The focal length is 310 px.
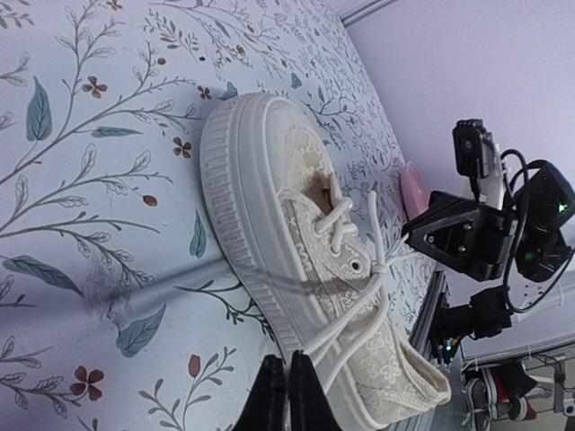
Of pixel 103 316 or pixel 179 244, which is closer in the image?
pixel 103 316

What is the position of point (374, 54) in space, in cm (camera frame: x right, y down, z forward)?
(24.0, -42.3, 72.9)

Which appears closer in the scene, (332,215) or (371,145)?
(332,215)

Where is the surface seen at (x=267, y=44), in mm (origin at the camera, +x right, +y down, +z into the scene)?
(-19, -183, 302)

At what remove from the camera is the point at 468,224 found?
9.54 inches

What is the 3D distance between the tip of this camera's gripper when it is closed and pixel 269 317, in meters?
0.08

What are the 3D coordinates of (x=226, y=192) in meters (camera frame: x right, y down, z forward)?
(-0.030, -0.010, 0.156)

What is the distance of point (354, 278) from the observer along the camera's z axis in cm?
16.4

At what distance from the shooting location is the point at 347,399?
157mm

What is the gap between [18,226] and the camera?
0.09m

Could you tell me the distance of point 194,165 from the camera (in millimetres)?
174

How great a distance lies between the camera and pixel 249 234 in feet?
0.51

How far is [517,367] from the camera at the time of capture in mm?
590

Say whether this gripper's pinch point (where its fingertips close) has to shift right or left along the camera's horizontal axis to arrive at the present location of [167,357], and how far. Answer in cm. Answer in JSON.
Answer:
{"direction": "left", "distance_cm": 5.4}

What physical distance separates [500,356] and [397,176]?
592mm

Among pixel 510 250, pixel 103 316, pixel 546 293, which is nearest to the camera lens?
pixel 103 316

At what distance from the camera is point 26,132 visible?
9.7 centimetres

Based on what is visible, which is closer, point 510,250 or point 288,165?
point 288,165

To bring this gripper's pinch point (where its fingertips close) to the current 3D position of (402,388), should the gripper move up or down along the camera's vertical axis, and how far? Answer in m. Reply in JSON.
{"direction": "down", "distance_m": 0.056}

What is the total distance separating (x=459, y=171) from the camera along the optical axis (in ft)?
0.87

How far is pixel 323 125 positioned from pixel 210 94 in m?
0.18

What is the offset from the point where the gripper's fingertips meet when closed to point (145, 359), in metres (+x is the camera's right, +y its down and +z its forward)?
(-0.061, 0.013, 0.021)

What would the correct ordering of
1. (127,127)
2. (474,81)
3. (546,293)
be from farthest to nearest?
(474,81) > (546,293) > (127,127)

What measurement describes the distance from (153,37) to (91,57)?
56 millimetres

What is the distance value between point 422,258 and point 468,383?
1.562ft

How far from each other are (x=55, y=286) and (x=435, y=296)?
626 millimetres

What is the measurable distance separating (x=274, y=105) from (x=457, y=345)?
640 millimetres
